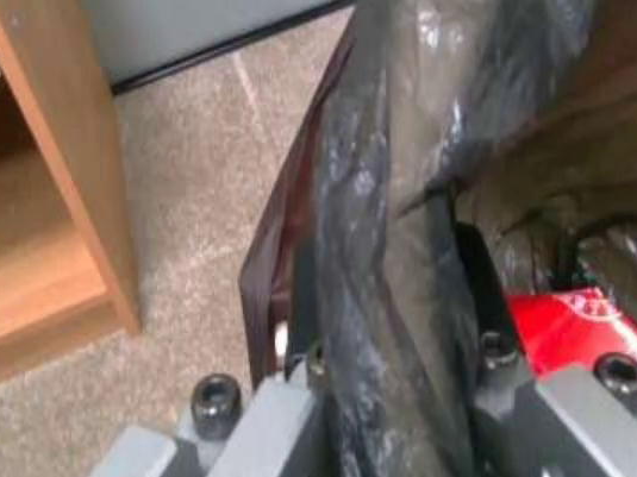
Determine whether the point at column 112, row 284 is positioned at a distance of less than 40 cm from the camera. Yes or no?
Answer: No.
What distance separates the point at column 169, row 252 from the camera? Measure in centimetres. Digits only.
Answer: 68.8
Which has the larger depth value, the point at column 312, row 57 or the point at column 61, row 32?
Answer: point at column 312, row 57
